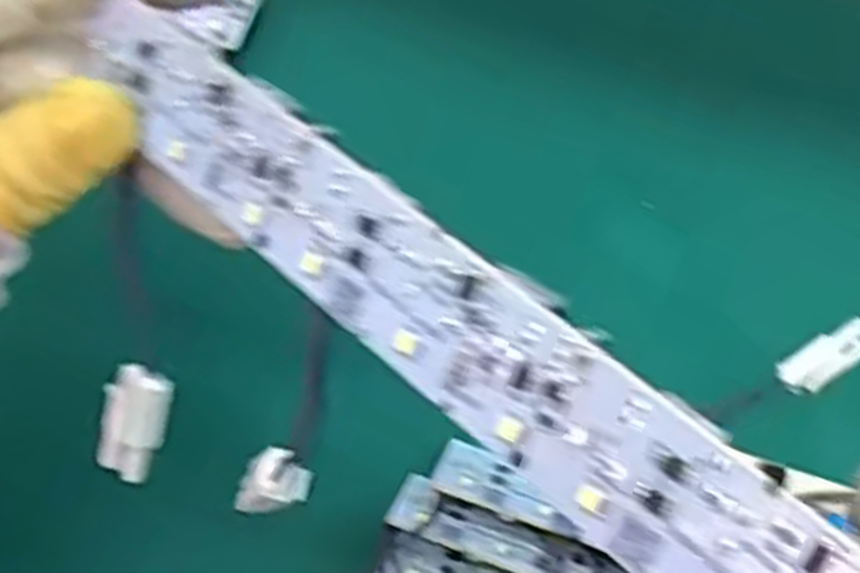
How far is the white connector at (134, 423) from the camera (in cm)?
24.4
